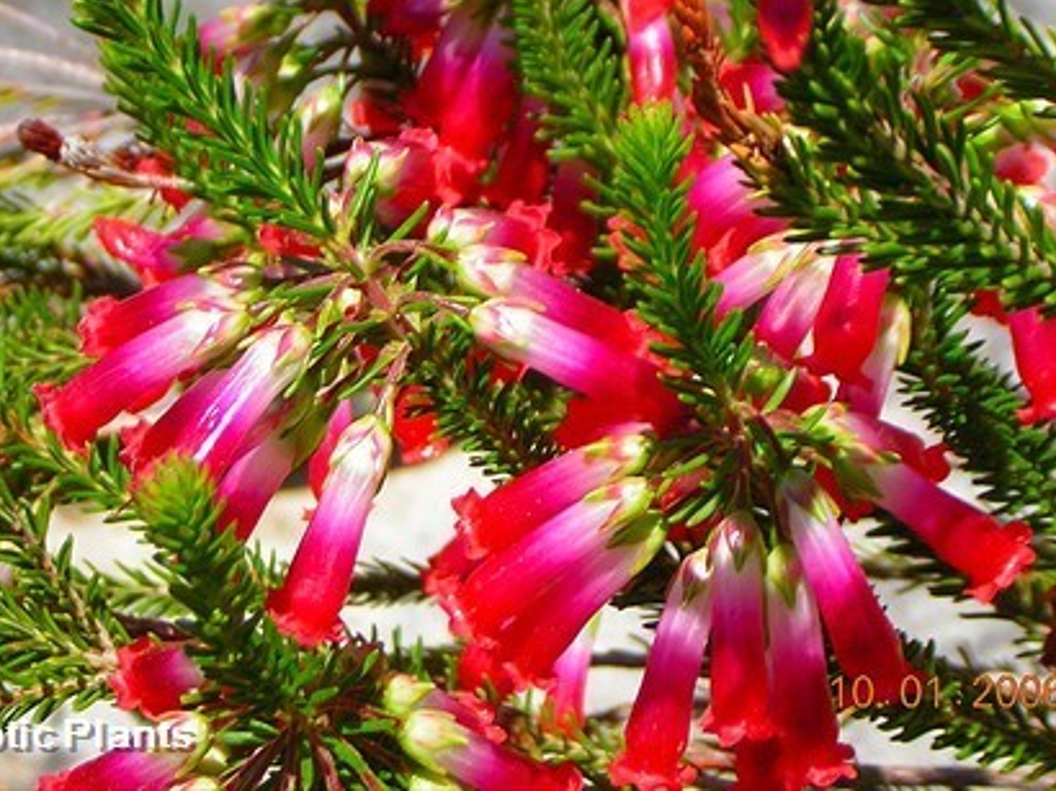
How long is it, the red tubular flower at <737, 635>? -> 2.4 cm.
